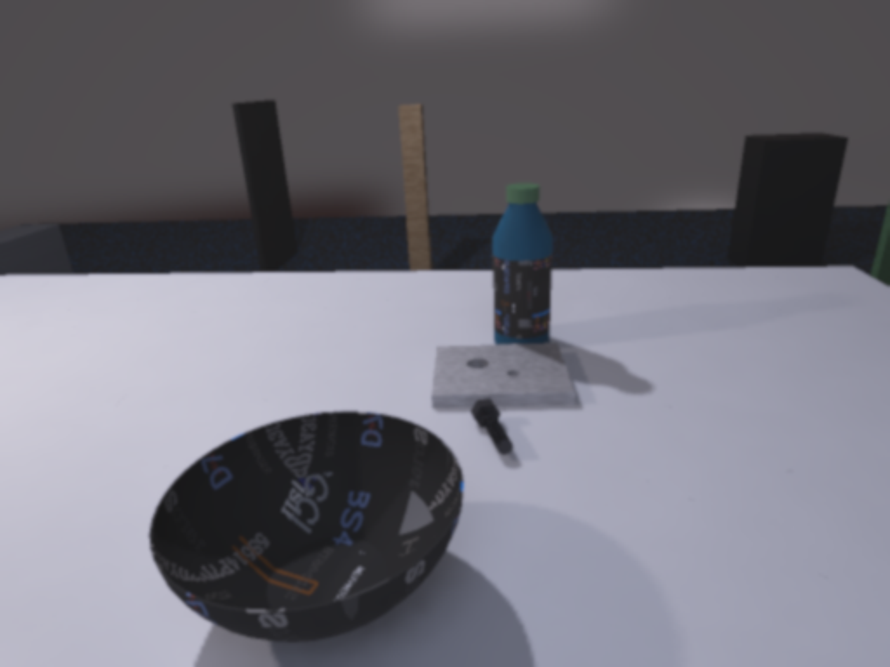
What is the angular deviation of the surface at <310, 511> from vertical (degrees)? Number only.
48
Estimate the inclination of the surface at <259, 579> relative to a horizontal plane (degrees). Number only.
37
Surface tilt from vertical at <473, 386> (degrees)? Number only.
88
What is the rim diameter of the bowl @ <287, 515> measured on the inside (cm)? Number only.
14.7
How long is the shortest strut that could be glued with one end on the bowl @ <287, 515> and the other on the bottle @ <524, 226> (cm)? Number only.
23.4
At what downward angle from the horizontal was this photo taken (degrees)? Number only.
23
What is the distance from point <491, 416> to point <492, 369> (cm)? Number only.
8.4
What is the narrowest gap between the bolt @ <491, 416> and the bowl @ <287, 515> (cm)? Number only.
8.1
